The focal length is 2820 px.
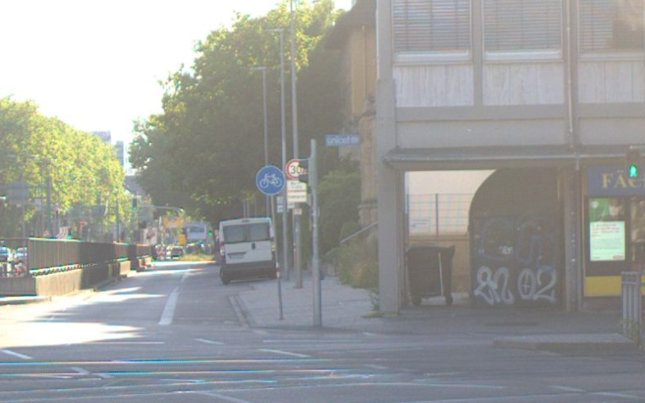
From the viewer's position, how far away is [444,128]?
182ft

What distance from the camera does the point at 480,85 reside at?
2182 inches

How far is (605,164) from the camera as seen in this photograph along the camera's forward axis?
5362 centimetres

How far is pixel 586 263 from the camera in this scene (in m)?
59.4

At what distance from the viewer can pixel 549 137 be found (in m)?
55.4

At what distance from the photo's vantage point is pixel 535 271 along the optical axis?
5855 centimetres

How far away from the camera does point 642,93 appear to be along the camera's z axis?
181 ft

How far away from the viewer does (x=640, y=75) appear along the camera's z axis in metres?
55.3

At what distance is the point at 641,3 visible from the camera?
55.4 m
